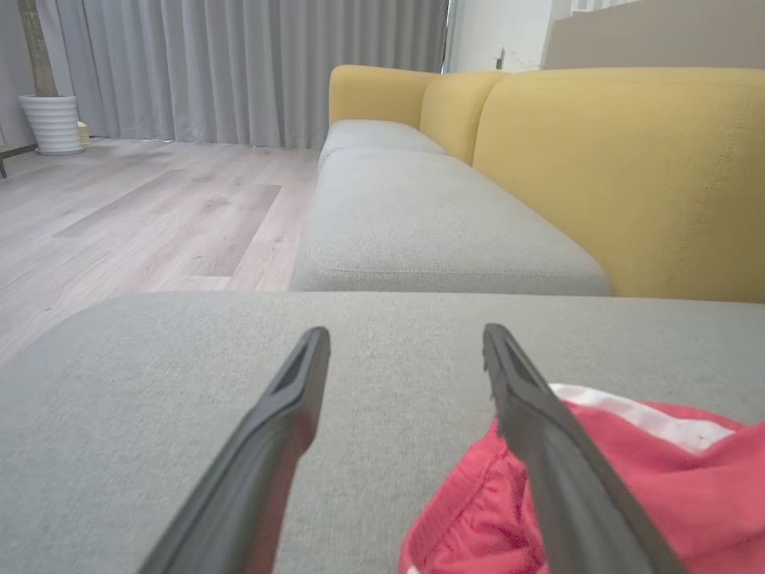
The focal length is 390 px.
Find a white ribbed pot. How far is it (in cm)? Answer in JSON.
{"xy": [50, 112], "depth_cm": 248.6}
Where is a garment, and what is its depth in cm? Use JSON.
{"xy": [751, 493], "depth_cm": 20.6}
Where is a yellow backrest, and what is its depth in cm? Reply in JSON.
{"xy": [684, 164], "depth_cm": 60.0}
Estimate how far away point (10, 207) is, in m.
1.652
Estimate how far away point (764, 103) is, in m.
0.530
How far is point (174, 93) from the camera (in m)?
3.190
